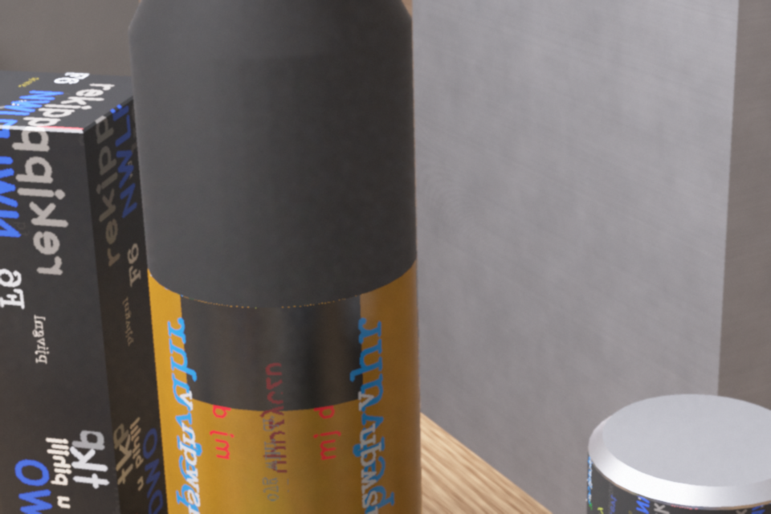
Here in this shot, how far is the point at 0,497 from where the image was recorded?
0.587 meters

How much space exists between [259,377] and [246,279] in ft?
0.107

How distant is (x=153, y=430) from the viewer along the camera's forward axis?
0.600 m

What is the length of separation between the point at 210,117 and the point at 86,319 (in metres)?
0.113

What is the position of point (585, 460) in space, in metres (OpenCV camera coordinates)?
(0.182, 0.186, 1.472)

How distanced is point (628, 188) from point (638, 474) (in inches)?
35.07

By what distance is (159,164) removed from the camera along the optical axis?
0.489 m

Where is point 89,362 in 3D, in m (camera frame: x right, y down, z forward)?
(-0.102, 0.036, 0.556)

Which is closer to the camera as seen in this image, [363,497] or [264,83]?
[264,83]

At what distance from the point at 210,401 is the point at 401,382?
0.062 metres

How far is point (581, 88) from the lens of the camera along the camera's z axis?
136.0 cm

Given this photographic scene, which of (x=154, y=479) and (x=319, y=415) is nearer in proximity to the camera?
(x=319, y=415)

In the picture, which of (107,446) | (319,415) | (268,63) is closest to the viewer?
(268,63)

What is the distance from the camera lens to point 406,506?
0.540 meters

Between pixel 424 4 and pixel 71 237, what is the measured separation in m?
1.063

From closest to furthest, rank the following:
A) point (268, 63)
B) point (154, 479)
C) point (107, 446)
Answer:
point (268, 63)
point (107, 446)
point (154, 479)

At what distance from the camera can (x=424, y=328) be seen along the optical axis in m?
1.701

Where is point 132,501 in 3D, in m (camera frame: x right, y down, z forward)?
(-0.092, 0.089, 0.586)

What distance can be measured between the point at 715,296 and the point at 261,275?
0.825 m

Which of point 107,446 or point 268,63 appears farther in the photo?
point 107,446

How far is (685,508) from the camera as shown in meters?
0.446

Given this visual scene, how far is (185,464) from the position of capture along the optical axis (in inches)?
20.65

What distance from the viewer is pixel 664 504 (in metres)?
0.449
